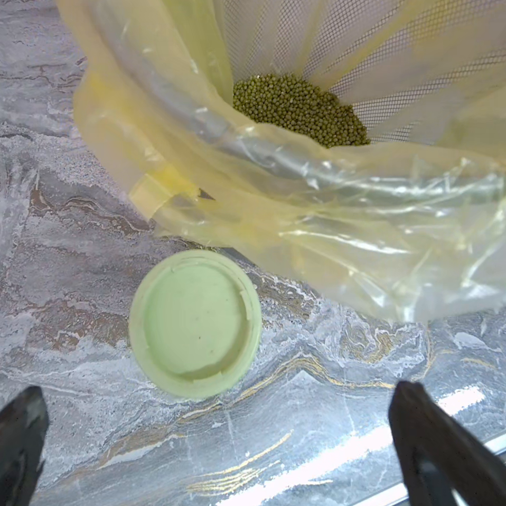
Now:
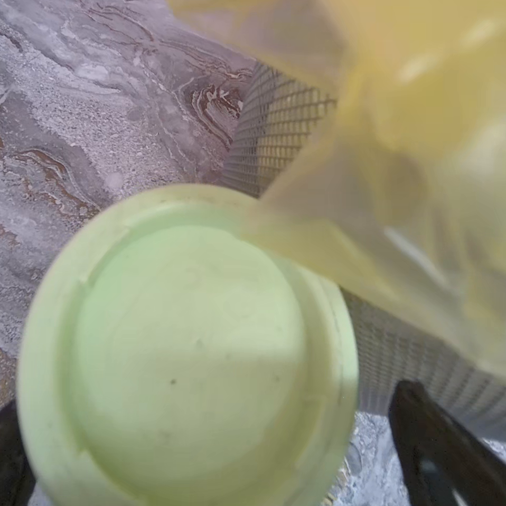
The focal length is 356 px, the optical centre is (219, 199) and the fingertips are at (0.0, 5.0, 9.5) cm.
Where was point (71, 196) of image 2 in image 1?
[104, 217]
